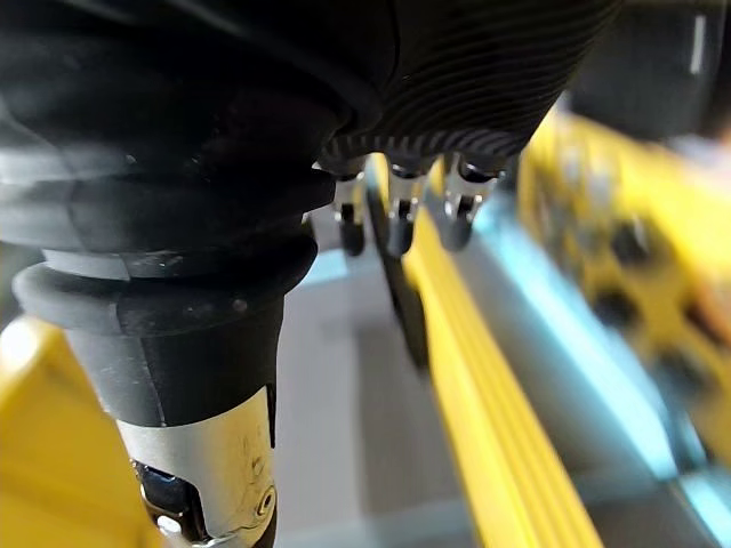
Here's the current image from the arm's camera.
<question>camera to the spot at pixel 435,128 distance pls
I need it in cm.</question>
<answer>8.7 cm</answer>
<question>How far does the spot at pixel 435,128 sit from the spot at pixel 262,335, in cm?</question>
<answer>6.6 cm</answer>
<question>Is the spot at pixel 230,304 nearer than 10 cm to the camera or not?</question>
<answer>yes</answer>
